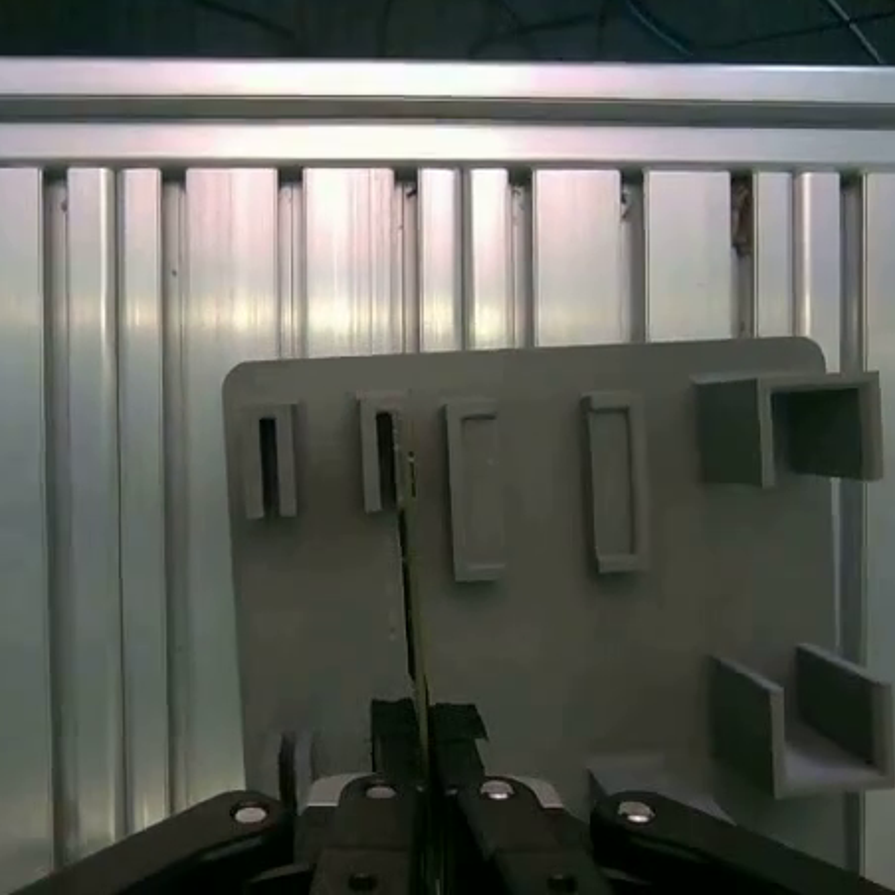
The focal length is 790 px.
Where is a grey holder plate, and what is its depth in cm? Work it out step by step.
Location: (624, 547)
Opposite edges: (238, 619), (834, 596)
Size in pixels = sqrt((834 - 238)**2 + (619 - 596)**2) = 596 px
Actual size ~ 20.5 cm
Distance from the camera = focal length * actual size / size in pixels = 790 * 20.5 / 596 = 27.2 cm
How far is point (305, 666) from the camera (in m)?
0.26
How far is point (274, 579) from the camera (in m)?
0.26
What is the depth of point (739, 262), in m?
0.28
